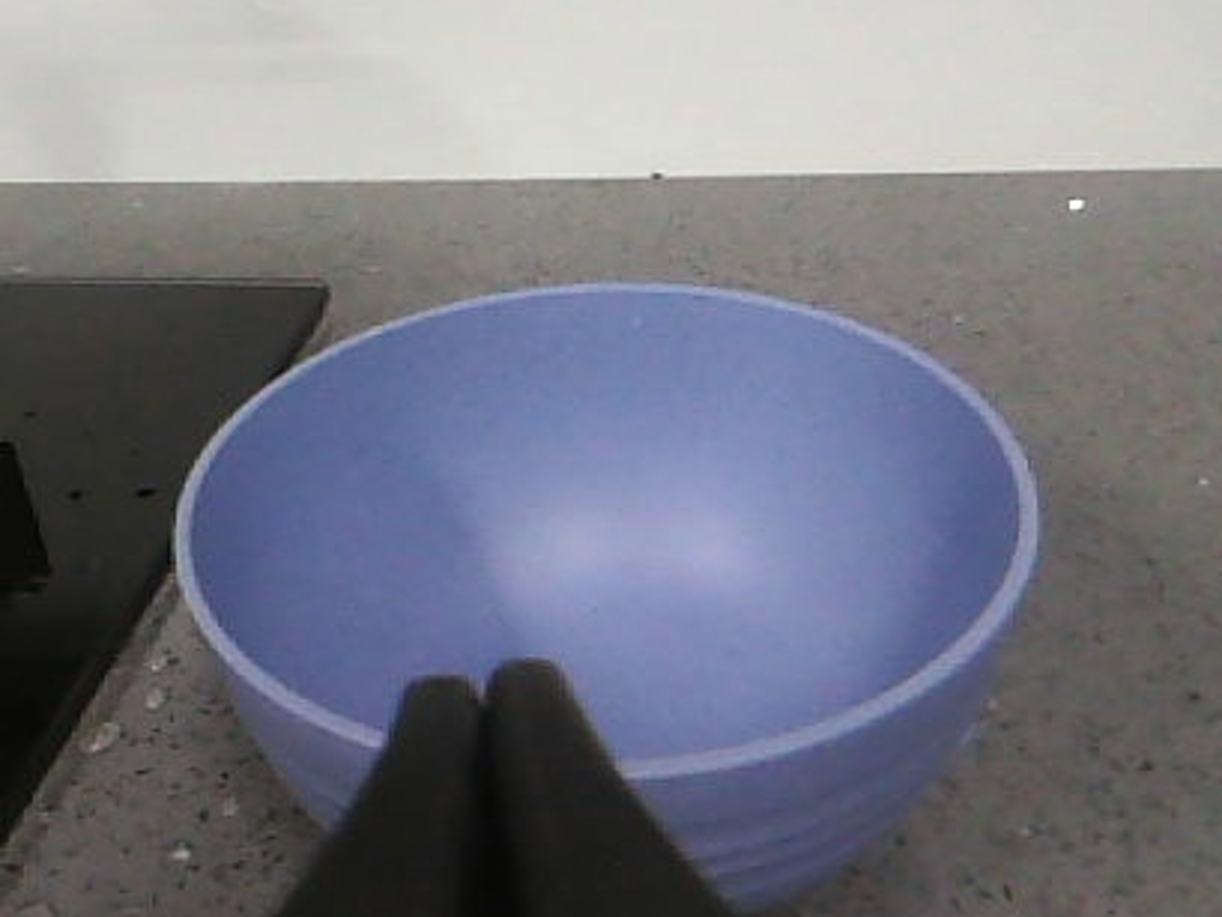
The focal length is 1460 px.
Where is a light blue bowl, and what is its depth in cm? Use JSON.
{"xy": [727, 503], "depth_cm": 32.0}
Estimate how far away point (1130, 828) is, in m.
0.27
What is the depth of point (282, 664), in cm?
28.3
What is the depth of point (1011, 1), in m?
0.52
